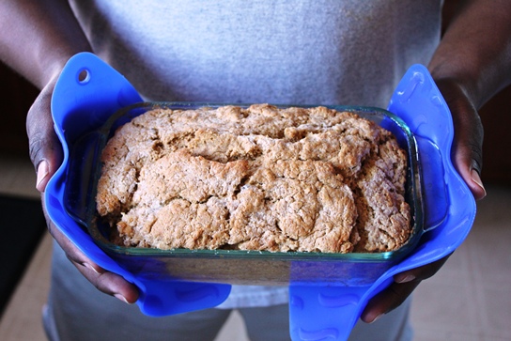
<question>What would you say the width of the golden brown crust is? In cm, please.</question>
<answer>roughly 9.9 cm</answer>
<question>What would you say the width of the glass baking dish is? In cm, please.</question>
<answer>roughly 12.3 cm</answer>
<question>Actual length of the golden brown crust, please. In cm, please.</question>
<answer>20.5 cm or so.</answer>
